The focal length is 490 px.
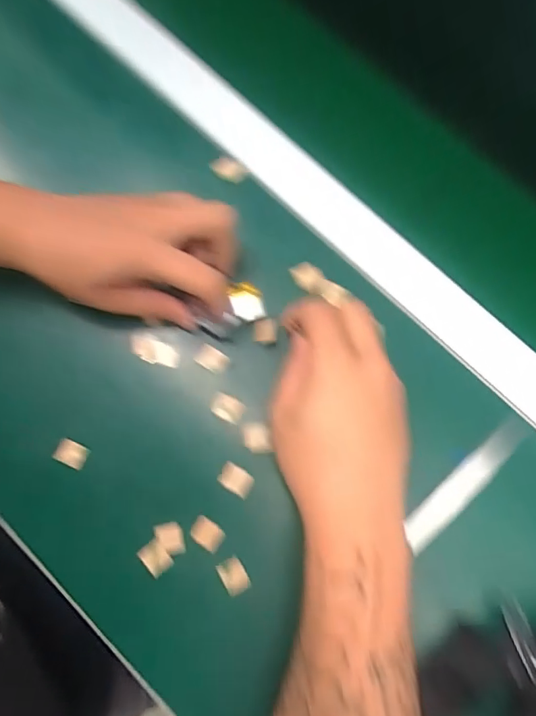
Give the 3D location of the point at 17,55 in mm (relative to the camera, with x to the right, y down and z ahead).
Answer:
(-278, -335, 546)

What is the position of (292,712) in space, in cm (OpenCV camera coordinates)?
(1.3, 18.4, 25.5)

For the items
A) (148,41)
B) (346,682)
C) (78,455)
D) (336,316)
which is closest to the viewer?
(346,682)

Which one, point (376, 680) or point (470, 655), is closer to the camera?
point (376, 680)

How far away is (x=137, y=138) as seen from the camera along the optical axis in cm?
53.4

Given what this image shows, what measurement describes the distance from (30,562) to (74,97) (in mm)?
472

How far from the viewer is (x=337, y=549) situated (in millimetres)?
250

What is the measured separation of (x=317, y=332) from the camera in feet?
0.987

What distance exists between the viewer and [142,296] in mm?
324

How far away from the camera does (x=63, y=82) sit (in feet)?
1.719

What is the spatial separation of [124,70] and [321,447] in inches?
14.99

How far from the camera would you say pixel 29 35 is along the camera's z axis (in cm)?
49.1

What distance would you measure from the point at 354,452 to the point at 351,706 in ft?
0.398

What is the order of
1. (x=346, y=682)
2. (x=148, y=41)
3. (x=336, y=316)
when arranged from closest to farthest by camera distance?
(x=346, y=682) → (x=336, y=316) → (x=148, y=41)

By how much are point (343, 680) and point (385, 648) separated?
0.085ft

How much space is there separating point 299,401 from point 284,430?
1.9 cm

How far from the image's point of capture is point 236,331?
350mm

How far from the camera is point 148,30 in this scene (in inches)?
17.00

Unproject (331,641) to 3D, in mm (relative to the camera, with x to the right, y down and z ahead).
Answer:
(32, 142, 247)

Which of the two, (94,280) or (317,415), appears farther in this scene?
(94,280)

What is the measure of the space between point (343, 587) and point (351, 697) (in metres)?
0.051

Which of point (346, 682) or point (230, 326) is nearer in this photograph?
point (346, 682)

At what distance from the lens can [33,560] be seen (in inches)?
12.93
